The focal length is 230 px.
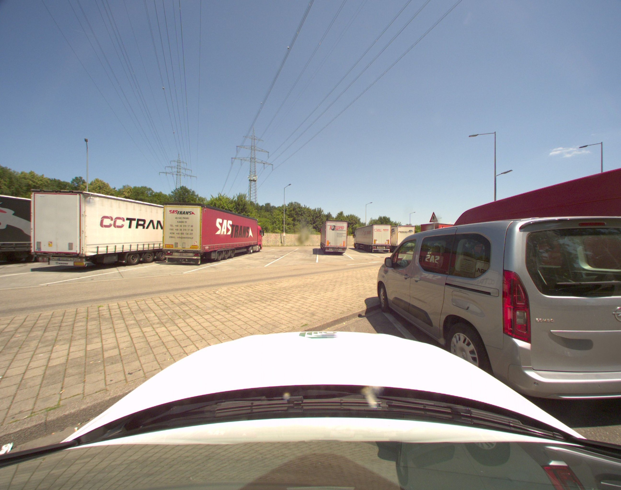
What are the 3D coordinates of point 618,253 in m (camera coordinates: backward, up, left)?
(-2.13, -0.08, -2.79)

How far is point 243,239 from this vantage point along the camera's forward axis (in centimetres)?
2342

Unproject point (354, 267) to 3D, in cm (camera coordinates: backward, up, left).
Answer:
(-1428, -143, -246)

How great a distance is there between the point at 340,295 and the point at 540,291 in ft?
15.2

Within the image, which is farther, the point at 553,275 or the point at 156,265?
the point at 156,265

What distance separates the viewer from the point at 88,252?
11731 millimetres

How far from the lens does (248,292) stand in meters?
6.57

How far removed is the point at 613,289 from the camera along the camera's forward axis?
1.97 meters

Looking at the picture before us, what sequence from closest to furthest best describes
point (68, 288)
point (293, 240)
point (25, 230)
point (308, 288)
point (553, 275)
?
point (553, 275), point (308, 288), point (68, 288), point (25, 230), point (293, 240)

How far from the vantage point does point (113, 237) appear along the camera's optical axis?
515 inches

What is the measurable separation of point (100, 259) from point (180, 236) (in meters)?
4.05

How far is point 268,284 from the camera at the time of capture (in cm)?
778

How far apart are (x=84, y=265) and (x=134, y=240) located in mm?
3256

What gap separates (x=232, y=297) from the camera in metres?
5.99

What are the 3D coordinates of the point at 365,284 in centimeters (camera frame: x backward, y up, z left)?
(-806, -139, -175)

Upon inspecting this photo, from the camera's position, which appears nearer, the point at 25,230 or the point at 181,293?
the point at 181,293

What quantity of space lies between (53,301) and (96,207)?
8124mm

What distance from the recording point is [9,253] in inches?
548

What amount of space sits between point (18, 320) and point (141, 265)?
11975 millimetres

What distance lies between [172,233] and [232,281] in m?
8.63

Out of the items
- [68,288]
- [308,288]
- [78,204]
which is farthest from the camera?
[78,204]

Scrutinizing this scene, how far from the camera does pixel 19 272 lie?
1152 cm

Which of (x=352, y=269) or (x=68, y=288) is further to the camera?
(x=352, y=269)
